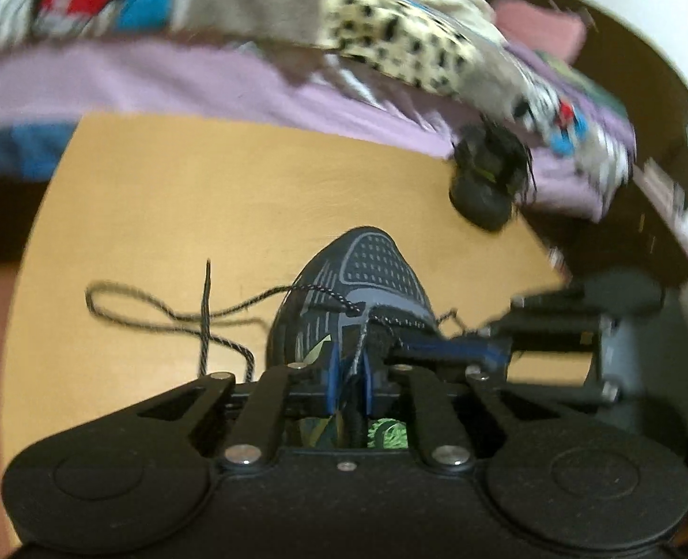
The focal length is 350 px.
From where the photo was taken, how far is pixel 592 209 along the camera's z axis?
3.267ft

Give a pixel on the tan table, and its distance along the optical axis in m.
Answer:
(203, 192), 0.292 m

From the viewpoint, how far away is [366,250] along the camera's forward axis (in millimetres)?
237

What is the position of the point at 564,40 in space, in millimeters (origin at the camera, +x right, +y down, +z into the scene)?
(1035, -1109, 1114)

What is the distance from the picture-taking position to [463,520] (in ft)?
0.136

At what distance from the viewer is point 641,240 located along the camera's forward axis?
88.3cm

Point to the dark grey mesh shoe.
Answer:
(359, 296)

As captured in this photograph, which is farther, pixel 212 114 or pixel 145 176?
pixel 212 114

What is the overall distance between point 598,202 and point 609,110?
0.343 metres

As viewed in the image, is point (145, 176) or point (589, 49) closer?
point (145, 176)

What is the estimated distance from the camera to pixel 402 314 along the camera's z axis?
204 millimetres

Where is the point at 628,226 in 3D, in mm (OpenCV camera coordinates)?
(1005, -178, 934)

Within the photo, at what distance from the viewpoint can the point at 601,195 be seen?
0.977 m

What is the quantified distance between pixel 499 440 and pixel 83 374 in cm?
21.7

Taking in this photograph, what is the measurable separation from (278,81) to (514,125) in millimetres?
528

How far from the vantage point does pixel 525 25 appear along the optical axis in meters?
1.240

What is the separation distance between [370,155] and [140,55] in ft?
1.103

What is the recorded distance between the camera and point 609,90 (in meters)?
1.018

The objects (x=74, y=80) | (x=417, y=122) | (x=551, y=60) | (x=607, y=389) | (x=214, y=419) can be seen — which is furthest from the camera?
(x=551, y=60)
